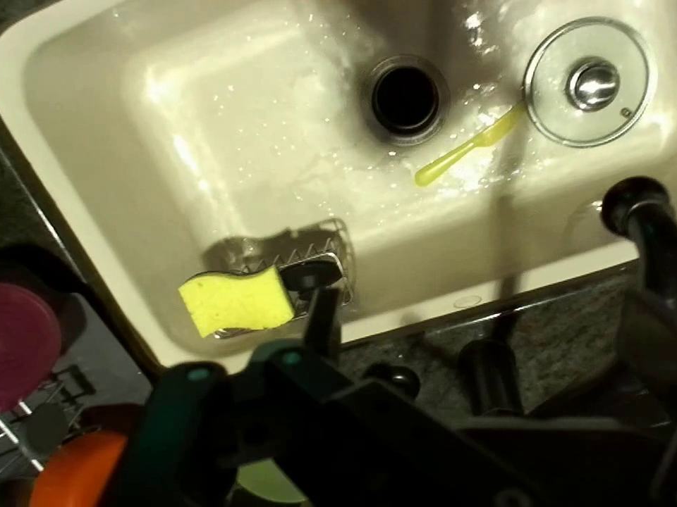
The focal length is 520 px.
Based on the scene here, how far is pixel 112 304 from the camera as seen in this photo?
58.7 cm

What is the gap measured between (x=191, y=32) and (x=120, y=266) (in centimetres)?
29.3

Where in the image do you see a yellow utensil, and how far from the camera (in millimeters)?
[468, 150], 667 millimeters

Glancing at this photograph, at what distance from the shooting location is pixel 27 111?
0.526 meters

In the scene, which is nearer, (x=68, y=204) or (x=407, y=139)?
(x=68, y=204)

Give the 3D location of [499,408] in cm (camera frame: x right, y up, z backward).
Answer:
(14.1, -13.6, -44.1)

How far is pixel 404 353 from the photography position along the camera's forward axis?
546 millimetres

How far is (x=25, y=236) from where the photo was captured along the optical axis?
547mm

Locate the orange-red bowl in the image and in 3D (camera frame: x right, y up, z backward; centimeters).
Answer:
[77, 472], at (-23.3, -19.7, -48.5)

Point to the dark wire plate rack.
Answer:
(3,429)

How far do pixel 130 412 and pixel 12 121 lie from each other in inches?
12.45

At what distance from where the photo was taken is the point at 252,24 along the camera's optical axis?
64.0cm

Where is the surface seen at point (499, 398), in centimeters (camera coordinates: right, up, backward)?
(14.5, -13.1, -45.4)

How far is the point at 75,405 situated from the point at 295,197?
1.175 ft

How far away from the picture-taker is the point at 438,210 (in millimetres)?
697

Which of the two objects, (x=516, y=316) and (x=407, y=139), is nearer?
(x=516, y=316)

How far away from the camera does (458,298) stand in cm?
54.5

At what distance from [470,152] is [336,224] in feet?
0.684

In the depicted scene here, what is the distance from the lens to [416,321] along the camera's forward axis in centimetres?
54.9

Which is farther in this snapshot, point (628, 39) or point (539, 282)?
point (628, 39)
